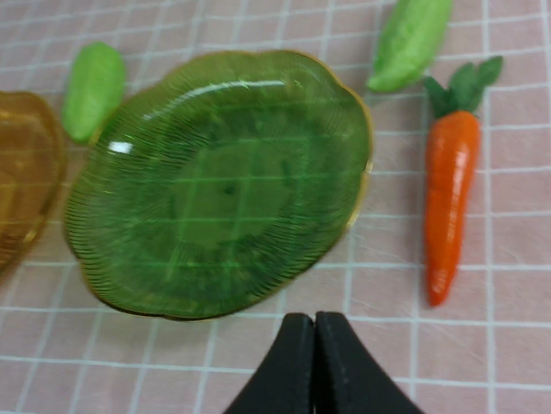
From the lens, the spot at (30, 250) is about 425 mm away.
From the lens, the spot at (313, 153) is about 396 mm away.
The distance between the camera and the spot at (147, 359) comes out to 370 mm.
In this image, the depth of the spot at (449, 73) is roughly 415 mm.
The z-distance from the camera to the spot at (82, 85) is 436 mm.
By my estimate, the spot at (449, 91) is 398 mm from the camera.
